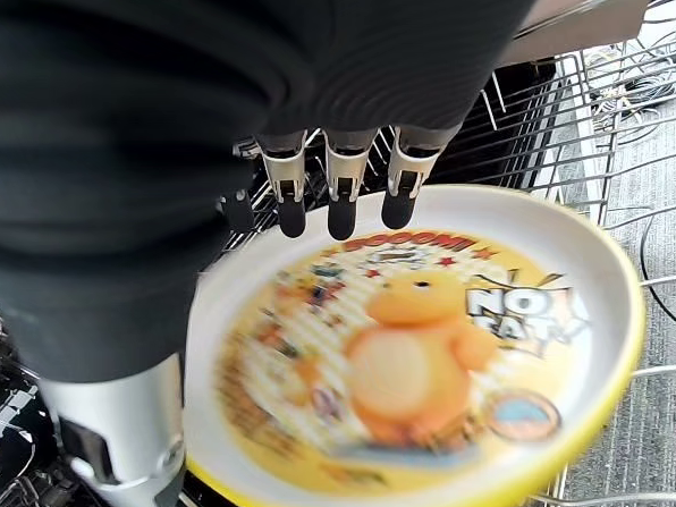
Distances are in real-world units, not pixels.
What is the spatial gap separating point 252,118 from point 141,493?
8.6 centimetres

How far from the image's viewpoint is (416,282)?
0.191m

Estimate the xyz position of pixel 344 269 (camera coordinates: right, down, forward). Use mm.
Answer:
(4, 10, 214)

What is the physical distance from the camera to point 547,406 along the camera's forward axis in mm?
121

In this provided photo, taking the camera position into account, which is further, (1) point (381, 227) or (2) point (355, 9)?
(1) point (381, 227)

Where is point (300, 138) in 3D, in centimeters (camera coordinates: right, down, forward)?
(-1.4, -4.1, 13.0)

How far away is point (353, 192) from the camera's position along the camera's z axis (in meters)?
0.150

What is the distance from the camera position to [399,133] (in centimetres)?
12.1

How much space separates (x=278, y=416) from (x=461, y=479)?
68 millimetres

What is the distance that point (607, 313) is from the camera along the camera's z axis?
0.138 meters

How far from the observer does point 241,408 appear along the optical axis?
139 mm

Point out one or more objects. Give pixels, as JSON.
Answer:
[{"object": "wire dishwasher rack", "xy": [512, 136]}, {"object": "yellow-rimmed plate", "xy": [420, 353]}]

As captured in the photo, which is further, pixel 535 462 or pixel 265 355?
pixel 265 355

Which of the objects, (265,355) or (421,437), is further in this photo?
(265,355)

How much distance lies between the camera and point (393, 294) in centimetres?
18.9

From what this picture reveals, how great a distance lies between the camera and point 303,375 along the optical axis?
0.506ft

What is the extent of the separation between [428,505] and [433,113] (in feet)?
0.336

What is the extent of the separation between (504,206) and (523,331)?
0.262 ft
